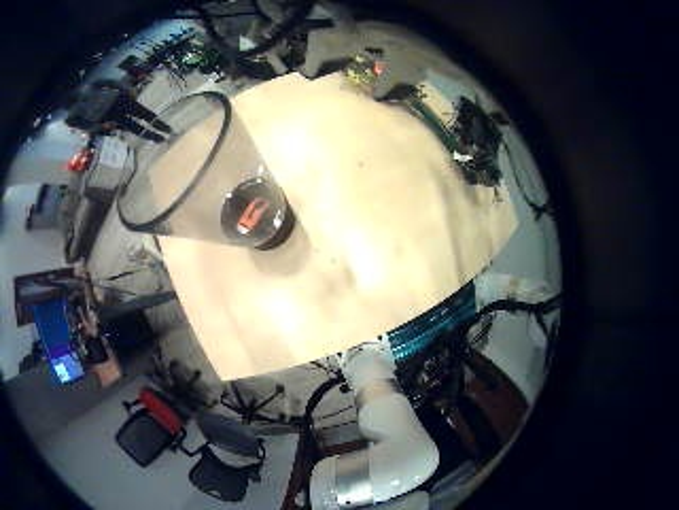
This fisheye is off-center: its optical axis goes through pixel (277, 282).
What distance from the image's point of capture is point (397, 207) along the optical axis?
25.4 cm

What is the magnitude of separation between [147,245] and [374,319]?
1.251 m

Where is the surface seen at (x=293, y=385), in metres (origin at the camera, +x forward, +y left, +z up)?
(1.174, -0.139, -0.857)

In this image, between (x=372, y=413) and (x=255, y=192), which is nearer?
(x=255, y=192)

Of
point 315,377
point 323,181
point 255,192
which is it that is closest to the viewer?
point 255,192

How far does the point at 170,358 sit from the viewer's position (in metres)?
1.453

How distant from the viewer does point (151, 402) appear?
2.888 feet

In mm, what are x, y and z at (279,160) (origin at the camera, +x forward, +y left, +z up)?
(296, -4, 269)

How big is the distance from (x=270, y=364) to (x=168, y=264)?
1.268ft

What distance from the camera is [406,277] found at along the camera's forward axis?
26.9 cm

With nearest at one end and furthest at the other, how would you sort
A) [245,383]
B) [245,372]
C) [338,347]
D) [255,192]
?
[255,192] < [338,347] < [245,372] < [245,383]

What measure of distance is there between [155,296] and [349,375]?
1.201 metres

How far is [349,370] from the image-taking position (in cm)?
32.5

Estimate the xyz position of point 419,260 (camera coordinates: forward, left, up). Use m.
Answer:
(0.257, -0.294, 0.046)

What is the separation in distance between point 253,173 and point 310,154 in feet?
0.879

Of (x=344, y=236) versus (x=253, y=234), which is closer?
(x=253, y=234)

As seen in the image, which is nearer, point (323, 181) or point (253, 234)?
point (253, 234)

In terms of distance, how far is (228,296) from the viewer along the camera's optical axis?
1.190ft

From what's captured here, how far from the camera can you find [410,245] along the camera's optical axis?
0.258 m

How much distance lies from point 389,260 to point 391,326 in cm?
14.0

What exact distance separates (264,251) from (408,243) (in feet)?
0.993

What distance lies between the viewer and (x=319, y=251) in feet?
0.999

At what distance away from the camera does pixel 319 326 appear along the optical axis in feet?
1.061
